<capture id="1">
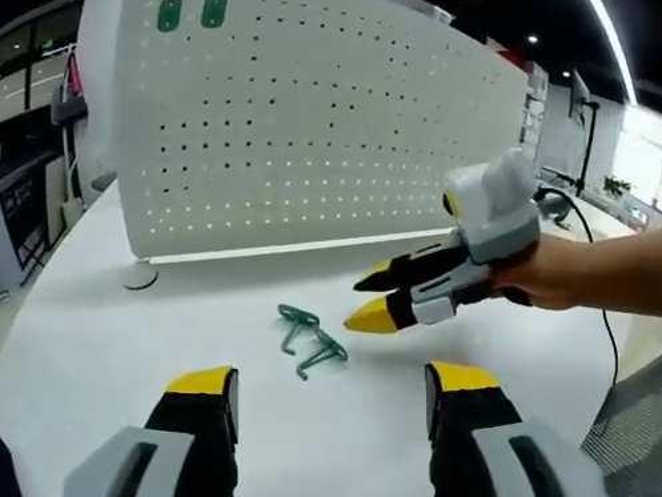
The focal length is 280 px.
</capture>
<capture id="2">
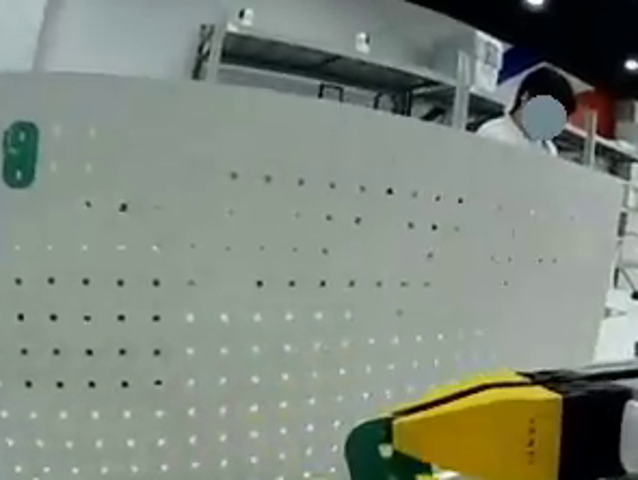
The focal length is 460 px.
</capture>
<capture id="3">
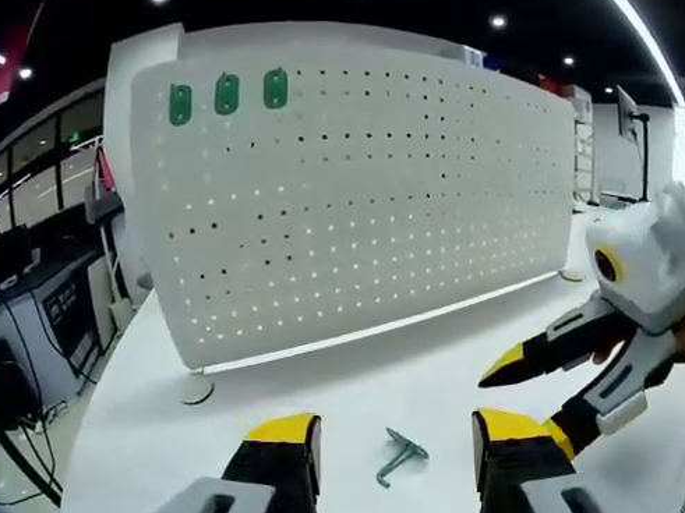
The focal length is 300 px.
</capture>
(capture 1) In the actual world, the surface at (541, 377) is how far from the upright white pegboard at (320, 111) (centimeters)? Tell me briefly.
Just about 40.6 cm.

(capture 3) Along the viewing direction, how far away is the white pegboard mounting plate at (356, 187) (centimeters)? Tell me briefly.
Approximately 33.1 cm.

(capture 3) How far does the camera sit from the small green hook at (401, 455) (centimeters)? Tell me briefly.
Depth: 19.8 cm.

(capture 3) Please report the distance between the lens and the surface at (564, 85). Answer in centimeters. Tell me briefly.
Close to 328.3 cm.

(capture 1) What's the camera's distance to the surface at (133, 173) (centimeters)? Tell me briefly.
About 26.4 cm from the camera.

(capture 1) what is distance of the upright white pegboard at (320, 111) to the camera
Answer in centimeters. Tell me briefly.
Roughly 31.9 cm.

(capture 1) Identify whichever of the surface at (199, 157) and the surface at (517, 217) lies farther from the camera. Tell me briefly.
I think the surface at (199, 157).

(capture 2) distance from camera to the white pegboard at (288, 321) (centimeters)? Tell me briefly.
I'd estimate 35.3 cm.

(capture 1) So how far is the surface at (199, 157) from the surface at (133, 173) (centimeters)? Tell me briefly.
About 8.5 cm, straight-line.

